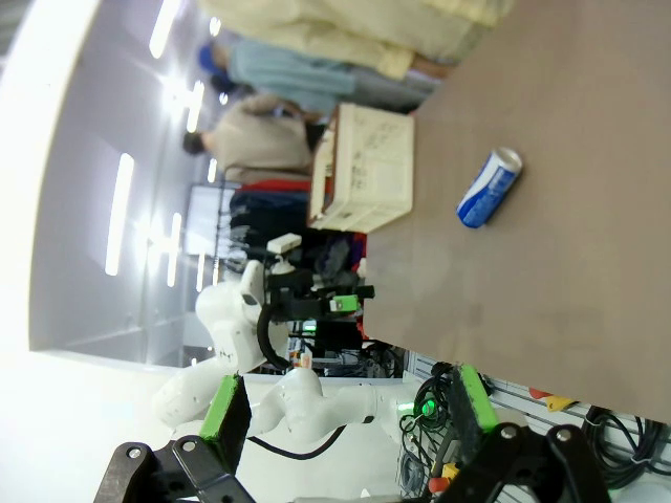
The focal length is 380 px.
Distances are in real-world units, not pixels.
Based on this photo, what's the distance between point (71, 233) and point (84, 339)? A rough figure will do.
~0.84 meters
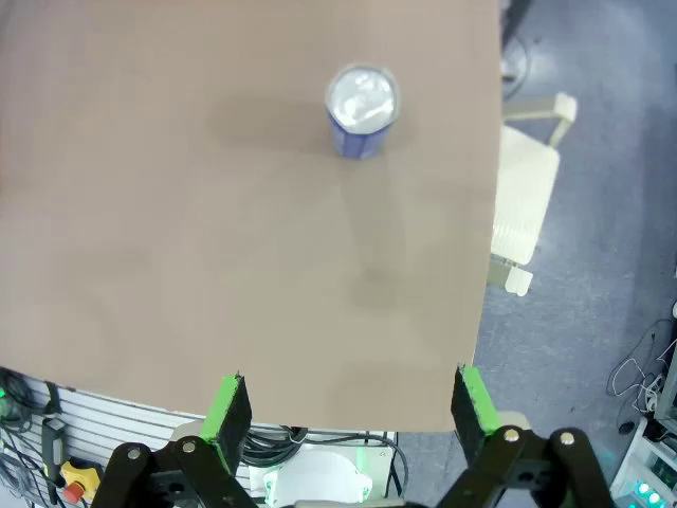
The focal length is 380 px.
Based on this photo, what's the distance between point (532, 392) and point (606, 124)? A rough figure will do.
~1.10 meters
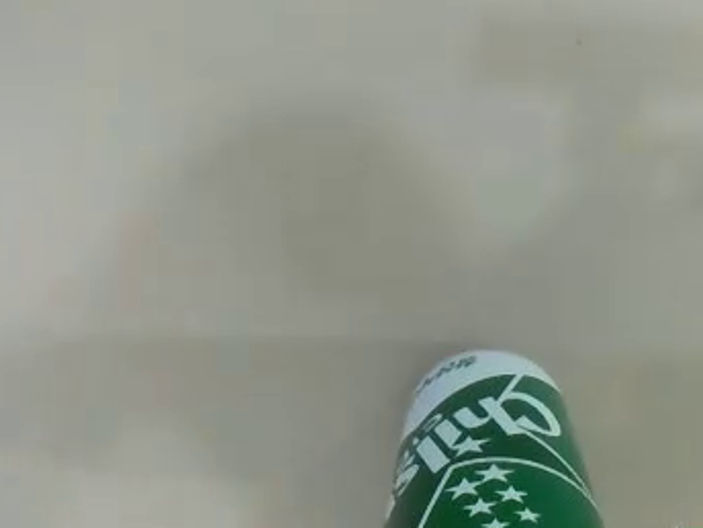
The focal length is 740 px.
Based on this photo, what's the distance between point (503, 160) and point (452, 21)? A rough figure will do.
~0.04 meters
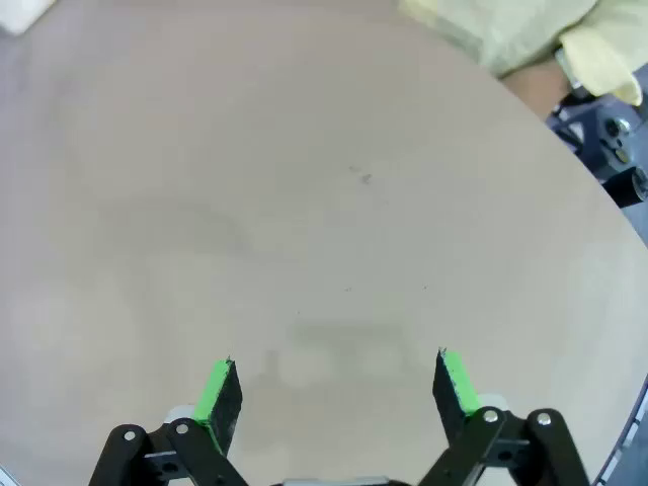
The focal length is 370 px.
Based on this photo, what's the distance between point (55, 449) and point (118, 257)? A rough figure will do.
~0.17 meters
